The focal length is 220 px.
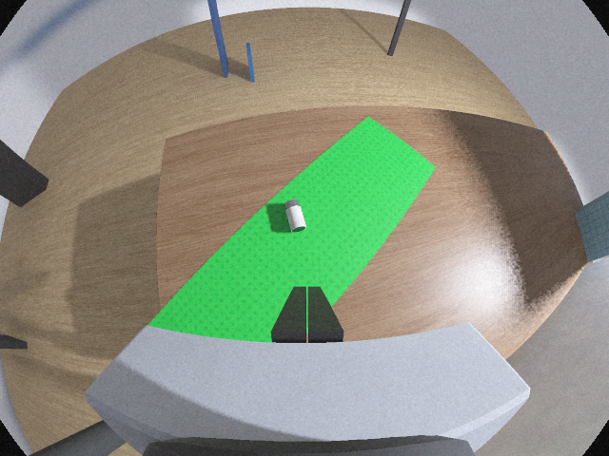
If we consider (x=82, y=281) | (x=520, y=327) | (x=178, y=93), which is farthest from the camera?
(x=178, y=93)

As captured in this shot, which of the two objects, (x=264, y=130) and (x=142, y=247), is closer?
(x=264, y=130)

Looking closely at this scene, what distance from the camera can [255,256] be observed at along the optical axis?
0.364 meters

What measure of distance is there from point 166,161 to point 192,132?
9.4cm

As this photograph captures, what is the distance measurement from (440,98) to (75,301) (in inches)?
153.01

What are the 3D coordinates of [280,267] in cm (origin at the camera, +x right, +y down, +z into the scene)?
(-4.0, 6.4, 36.0)

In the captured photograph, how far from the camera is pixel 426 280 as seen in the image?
0.362 metres

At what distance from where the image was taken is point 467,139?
0.498 meters

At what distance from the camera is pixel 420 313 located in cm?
34.2

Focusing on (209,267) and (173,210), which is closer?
(209,267)

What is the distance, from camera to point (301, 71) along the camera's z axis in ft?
5.925

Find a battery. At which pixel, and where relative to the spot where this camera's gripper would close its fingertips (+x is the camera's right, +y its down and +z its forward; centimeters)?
(295, 216), offset (-1.6, -5.9, 24.1)

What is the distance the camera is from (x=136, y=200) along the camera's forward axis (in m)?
1.293

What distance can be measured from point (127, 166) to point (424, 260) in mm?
2037

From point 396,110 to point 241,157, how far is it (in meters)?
0.417

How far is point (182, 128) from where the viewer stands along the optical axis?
1.517 meters

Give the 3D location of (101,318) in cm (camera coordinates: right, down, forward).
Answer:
(-140.1, 62.7, 99.8)

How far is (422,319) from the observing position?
0.338 meters
